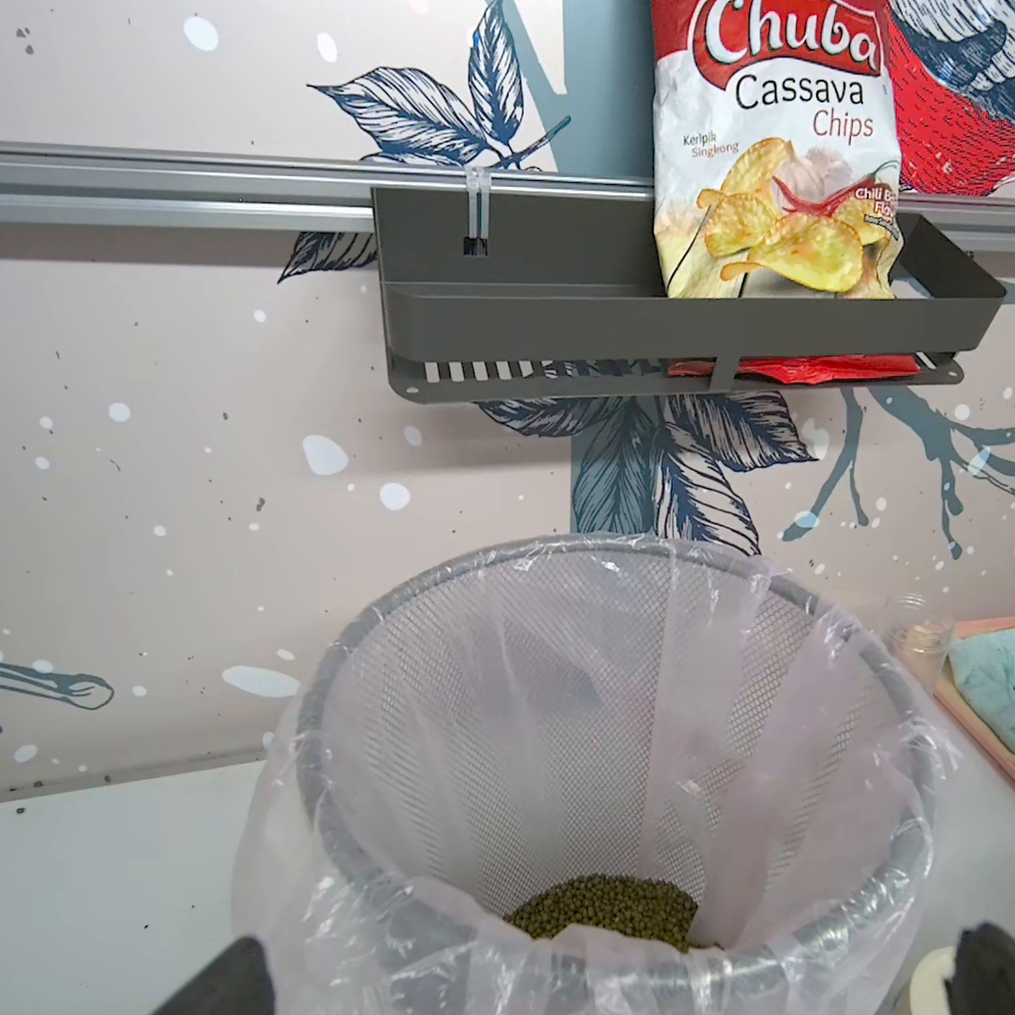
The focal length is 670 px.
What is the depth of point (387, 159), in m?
0.454
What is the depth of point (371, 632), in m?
0.288
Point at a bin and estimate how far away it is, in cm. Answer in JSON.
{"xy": [436, 725], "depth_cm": 33.7}
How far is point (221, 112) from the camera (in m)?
0.415
